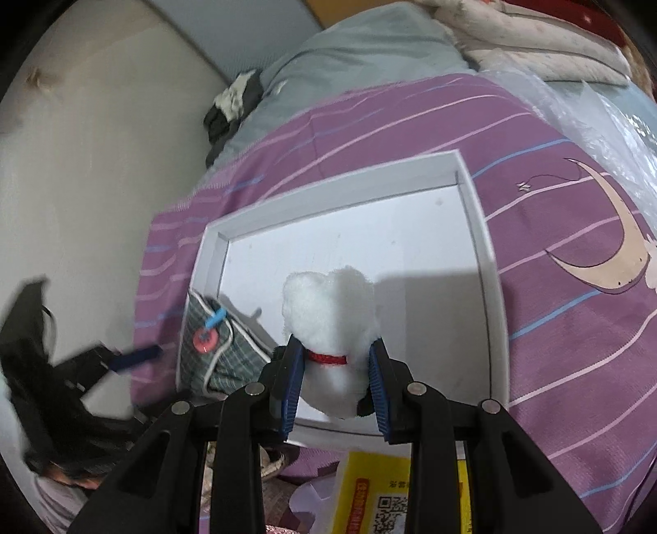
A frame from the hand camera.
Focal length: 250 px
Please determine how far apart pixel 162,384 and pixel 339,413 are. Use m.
They're about 0.229 m apart.
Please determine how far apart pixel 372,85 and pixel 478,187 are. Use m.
They're about 0.342 m apart.
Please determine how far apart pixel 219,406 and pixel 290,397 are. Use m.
They're about 0.025 m apart.
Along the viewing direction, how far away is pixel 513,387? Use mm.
Its depth is about 111 mm.
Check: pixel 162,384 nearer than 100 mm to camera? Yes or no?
no
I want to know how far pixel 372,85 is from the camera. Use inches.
Maybe 14.2 in.
